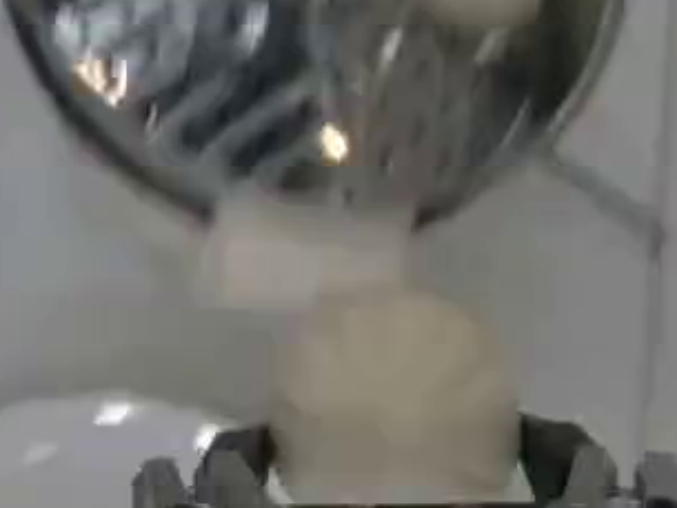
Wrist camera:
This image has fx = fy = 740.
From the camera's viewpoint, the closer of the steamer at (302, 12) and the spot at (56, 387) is the steamer at (302, 12).
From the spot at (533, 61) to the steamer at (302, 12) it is 12.7 cm.
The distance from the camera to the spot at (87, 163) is 50.3 cm.
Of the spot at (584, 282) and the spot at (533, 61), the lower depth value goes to the spot at (533, 61).
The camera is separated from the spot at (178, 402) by 48.4 cm.
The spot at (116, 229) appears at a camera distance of 49.7 cm.
